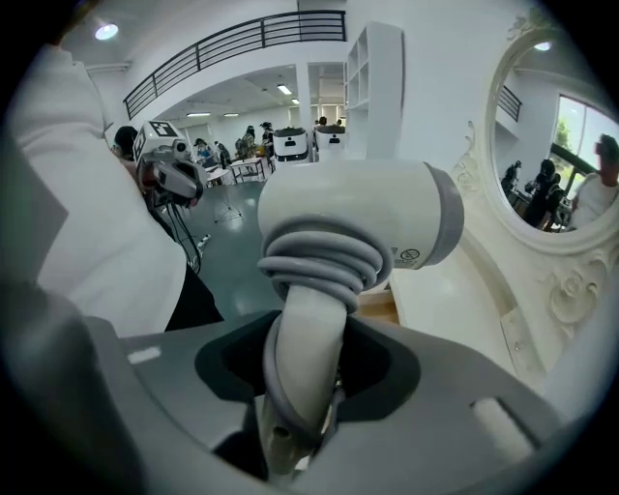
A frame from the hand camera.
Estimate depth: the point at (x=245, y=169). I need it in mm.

3489

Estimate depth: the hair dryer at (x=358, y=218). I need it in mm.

78

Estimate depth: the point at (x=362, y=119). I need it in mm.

1320

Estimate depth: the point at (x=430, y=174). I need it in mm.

70

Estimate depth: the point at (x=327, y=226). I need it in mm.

74

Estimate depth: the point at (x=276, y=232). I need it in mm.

81

